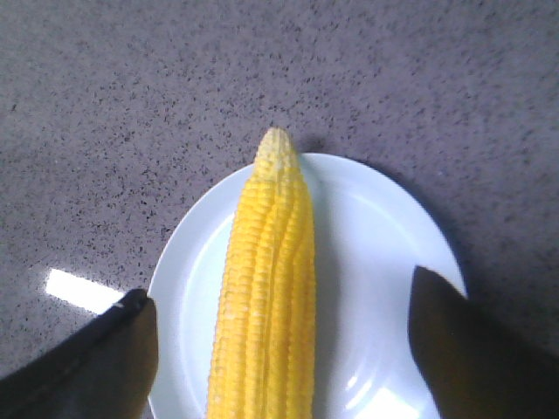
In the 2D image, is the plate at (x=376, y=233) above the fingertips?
Yep
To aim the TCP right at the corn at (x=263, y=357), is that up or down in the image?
Down
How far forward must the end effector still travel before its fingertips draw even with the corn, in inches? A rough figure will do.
2 inches
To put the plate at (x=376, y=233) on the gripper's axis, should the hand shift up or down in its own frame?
Down
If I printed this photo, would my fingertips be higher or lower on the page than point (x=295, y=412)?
Higher
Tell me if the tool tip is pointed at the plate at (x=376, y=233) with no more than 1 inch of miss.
Nope
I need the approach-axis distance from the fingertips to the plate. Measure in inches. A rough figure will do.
4 inches
